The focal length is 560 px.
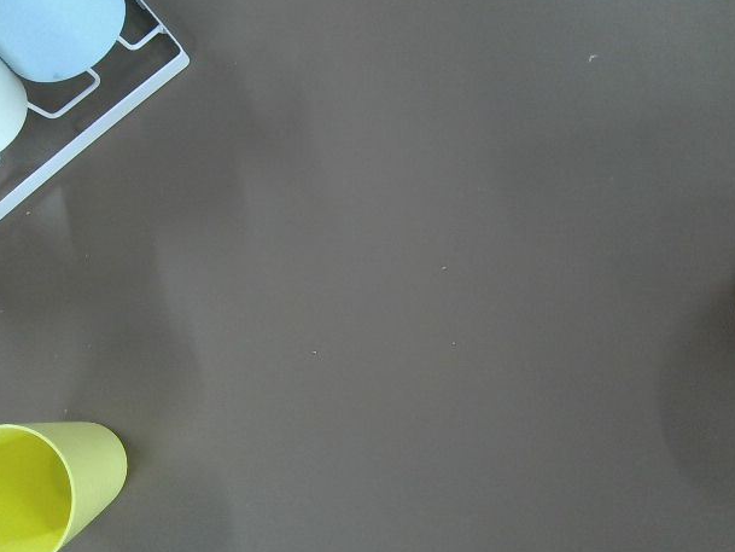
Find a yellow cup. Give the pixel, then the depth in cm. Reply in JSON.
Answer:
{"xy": [36, 492], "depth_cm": 33.9}

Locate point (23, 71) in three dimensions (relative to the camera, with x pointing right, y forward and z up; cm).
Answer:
(-18.0, 29.2, 10.7)

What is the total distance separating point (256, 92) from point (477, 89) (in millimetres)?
150

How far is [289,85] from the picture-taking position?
38.3 cm

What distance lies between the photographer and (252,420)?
0.360 m

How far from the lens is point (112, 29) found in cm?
29.7

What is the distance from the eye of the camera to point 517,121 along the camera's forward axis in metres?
0.376

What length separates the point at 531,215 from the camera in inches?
14.54

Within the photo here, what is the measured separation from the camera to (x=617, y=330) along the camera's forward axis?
360mm

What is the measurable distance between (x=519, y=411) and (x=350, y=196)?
17.6 cm

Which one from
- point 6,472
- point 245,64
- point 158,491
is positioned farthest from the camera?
point 245,64

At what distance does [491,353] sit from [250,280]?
16.4cm

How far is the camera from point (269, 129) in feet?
1.248

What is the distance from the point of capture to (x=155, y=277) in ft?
1.220

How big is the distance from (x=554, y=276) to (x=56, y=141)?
34.5 centimetres

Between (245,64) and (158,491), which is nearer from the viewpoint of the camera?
(158,491)

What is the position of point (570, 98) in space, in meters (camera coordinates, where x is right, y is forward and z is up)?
(0.136, 0.377, 0.119)

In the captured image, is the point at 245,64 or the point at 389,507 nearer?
the point at 389,507
